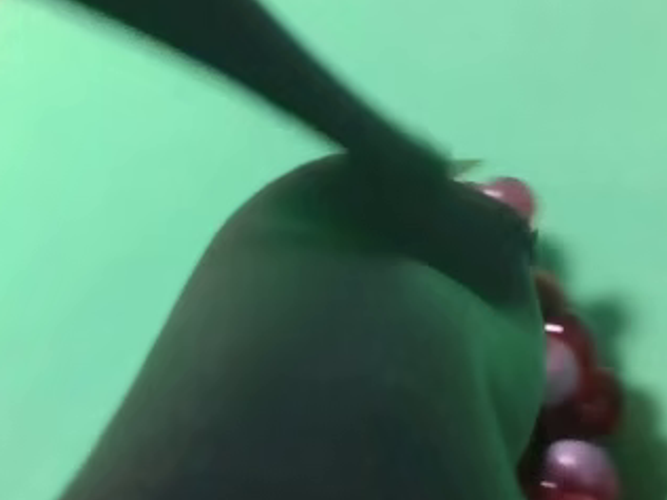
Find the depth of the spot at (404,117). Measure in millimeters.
It's about 480 millimeters away.
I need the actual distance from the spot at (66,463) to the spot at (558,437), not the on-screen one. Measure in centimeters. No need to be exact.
It's about 21 centimeters.
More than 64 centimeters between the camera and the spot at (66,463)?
No.
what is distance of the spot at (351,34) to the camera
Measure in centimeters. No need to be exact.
53 centimeters or so.
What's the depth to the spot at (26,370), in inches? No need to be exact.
The spot at (26,370) sits about 20 inches away.
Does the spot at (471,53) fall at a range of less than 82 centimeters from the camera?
Yes.
